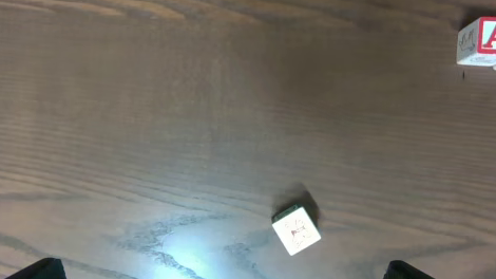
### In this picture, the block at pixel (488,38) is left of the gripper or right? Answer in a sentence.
With the gripper as reference, the block at pixel (488,38) sits to the right.

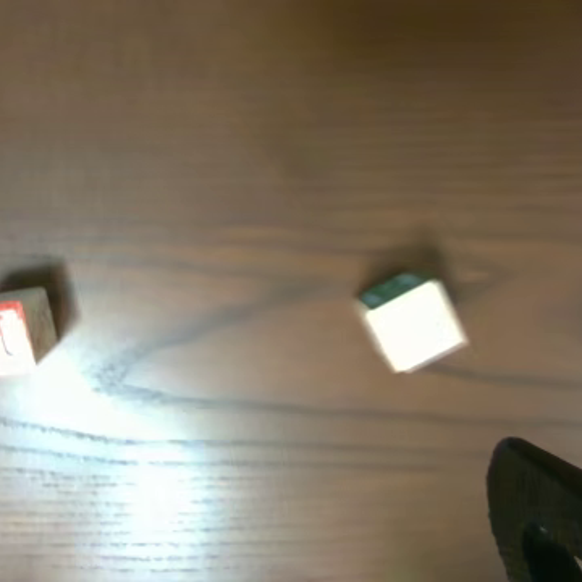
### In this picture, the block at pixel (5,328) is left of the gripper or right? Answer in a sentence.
With the gripper as reference, the block at pixel (5,328) sits to the left.

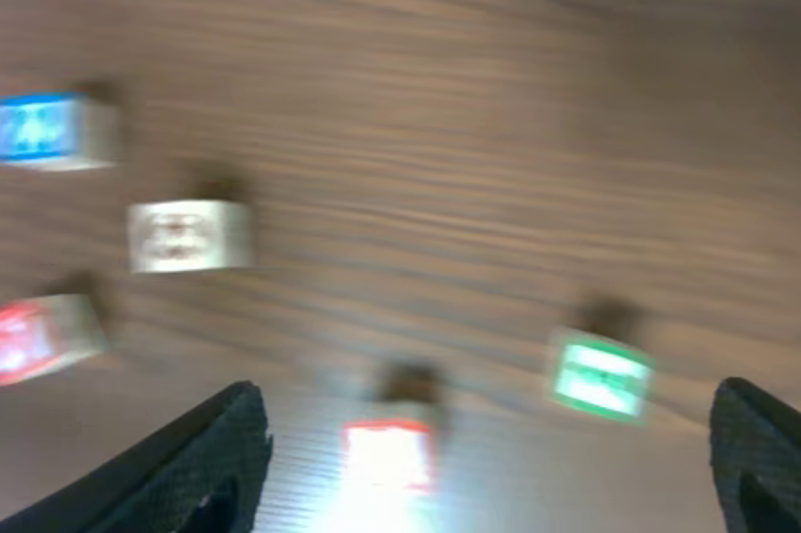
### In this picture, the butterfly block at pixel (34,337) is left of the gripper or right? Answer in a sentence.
With the gripper as reference, the butterfly block at pixel (34,337) sits to the left.

